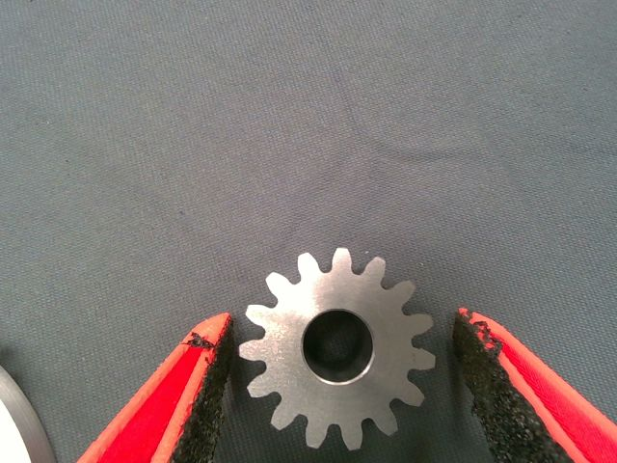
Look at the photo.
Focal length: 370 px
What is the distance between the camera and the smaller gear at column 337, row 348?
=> approx. 10.4 cm
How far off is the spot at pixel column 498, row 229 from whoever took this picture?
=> approx. 11.1 cm
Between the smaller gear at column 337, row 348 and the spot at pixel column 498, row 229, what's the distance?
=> approx. 6.0 cm
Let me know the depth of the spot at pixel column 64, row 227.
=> approx. 11.0 cm
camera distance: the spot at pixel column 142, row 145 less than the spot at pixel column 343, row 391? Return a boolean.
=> false
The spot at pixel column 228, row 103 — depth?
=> approx. 11.5 cm
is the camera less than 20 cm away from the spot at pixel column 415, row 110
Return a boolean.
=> true
